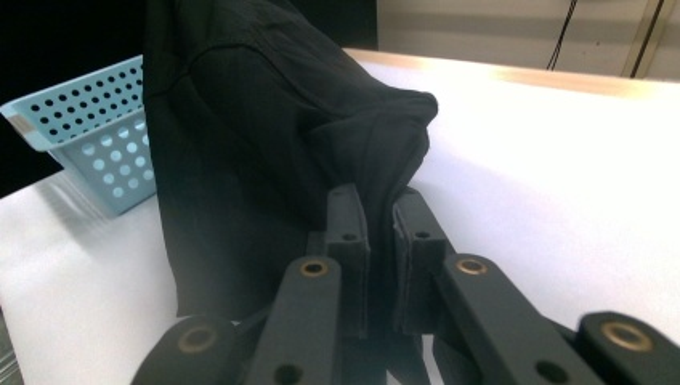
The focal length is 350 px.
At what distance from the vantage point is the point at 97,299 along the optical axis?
0.251m

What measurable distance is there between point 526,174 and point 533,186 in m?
0.016

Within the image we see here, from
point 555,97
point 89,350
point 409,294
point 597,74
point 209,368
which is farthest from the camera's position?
point 597,74

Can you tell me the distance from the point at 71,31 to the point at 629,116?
1095 mm

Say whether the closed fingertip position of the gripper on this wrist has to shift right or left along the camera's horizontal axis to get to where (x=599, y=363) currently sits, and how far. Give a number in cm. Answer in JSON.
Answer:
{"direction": "right", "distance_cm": 3.1}

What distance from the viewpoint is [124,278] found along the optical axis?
0.863ft

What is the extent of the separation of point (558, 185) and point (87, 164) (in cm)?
38.3

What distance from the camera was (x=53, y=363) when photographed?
0.216 metres

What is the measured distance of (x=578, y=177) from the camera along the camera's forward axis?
0.274 metres

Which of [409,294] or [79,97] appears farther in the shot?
[79,97]

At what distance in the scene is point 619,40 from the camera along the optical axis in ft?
3.780

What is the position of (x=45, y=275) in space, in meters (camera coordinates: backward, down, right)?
(-0.280, 0.067, -0.238)

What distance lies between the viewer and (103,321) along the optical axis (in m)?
0.234

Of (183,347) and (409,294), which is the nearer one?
(183,347)

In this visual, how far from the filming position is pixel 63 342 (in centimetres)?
22.6

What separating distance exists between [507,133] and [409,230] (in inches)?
11.67

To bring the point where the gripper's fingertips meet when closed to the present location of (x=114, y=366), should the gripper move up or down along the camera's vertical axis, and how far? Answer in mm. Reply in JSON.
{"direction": "down", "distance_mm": 98}

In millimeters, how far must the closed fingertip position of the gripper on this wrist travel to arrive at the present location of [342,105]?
69

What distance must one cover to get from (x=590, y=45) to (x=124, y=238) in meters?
1.501

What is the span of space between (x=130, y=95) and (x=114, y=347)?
14.46 inches

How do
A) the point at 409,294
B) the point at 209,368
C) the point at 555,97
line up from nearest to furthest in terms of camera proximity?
the point at 209,368 → the point at 409,294 → the point at 555,97

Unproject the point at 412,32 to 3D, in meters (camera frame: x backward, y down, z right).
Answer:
(-1.614, -0.739, 0.342)

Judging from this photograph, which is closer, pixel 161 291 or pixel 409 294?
pixel 409 294

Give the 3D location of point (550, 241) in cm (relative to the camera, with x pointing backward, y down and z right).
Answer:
(-23.1, 3.3, 14.1)

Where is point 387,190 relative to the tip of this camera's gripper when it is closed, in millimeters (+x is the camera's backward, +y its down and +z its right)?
(-7, -7, 8)

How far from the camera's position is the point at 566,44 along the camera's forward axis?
124.6 centimetres

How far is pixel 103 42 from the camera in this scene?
0.862 metres
